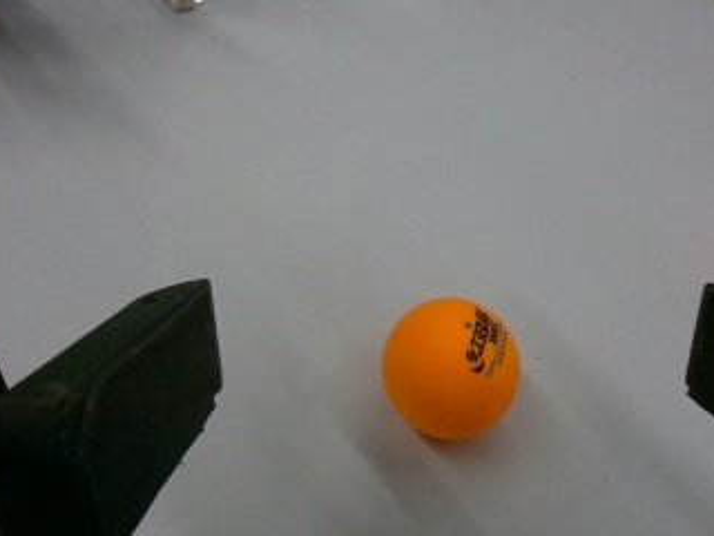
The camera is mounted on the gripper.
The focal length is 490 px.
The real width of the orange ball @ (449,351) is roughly 3.7 cm.
